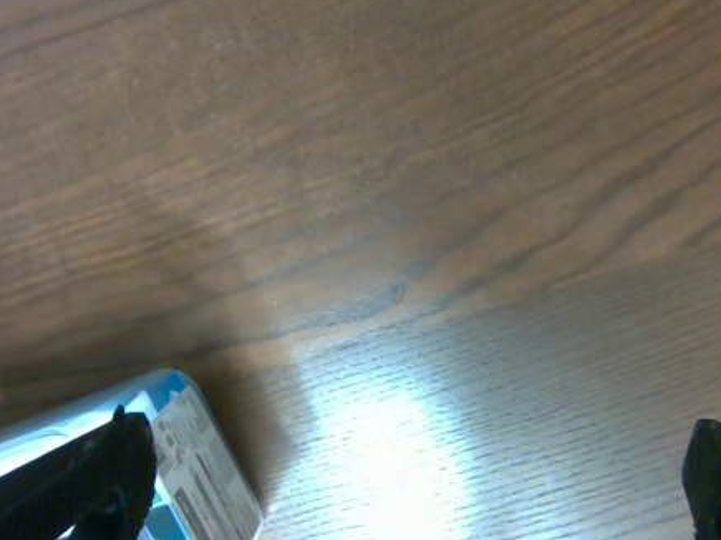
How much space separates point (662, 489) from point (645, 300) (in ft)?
0.354

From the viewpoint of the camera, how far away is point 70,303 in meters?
0.310

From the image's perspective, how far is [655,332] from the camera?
0.260 metres

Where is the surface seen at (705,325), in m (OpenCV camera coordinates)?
(0.175, 0.028, 0.255)

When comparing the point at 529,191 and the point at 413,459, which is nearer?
the point at 529,191

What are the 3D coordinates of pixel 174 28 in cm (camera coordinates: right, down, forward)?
(-8.9, -11.7, 26.9)

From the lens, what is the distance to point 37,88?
28.7 centimetres

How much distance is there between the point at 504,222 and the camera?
0.856ft

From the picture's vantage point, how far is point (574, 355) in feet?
0.883

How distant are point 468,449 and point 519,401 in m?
0.039

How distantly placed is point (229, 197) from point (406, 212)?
0.298 feet

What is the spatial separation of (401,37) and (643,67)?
0.114 metres

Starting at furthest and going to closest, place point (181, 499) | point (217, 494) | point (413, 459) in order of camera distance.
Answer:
point (413, 459), point (217, 494), point (181, 499)

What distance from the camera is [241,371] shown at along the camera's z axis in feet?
0.990

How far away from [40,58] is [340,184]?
162 mm

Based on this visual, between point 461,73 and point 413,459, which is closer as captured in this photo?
point 461,73

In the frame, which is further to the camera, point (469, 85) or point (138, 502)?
point (469, 85)

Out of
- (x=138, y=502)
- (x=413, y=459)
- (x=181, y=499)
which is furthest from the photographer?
(x=413, y=459)

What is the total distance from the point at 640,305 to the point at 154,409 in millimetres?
237

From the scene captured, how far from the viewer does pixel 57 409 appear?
311mm

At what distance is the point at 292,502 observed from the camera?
314mm

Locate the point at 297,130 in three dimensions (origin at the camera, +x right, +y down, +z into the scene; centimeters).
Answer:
(-3.0, -6.9, 26.9)

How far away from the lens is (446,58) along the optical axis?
250 millimetres
